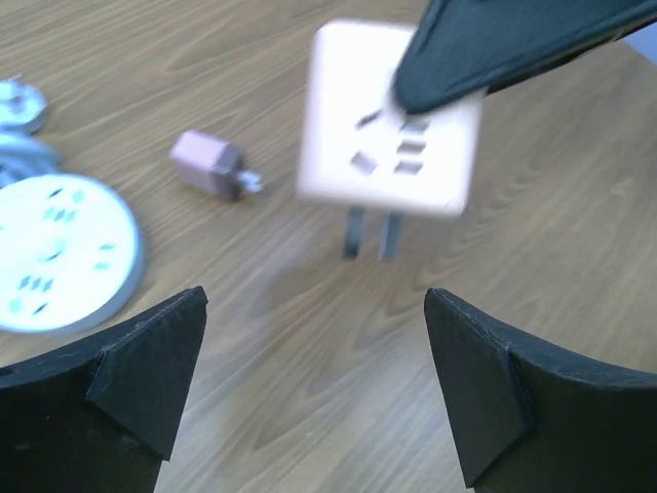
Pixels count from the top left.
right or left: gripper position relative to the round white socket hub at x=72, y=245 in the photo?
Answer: right
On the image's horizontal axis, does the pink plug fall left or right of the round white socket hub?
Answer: right
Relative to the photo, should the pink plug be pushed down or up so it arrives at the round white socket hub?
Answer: down
